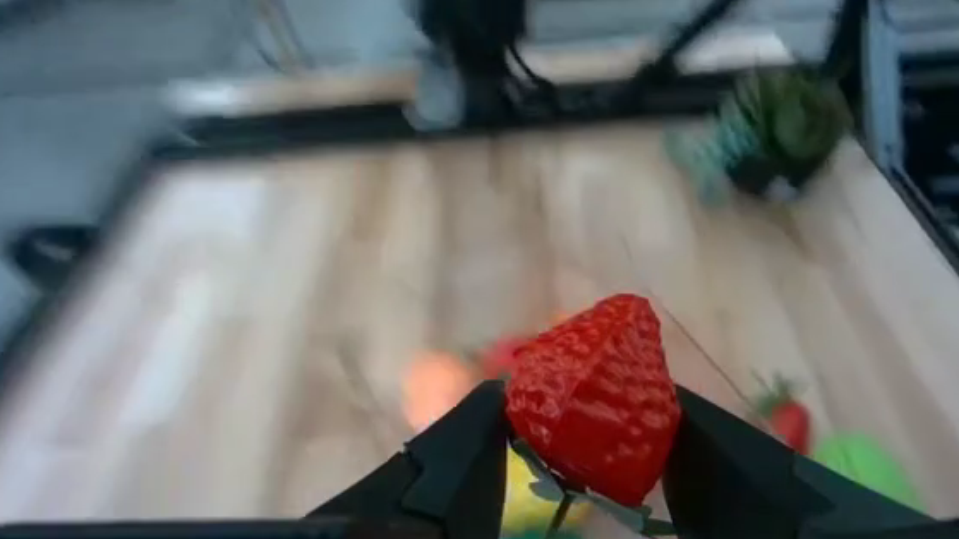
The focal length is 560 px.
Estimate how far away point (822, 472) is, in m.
0.07
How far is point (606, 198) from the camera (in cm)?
50.6
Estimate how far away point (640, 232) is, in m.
0.47
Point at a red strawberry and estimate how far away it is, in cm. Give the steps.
Pixel: (589, 399)
Edge pixels: (506, 414), (680, 414)
Span in the image = 680 - 506 = 174 px
True span ~ 2.8 cm
Depth = focal length * true span / span in the image = 560 * 2.8 / 174 = 9.0 cm
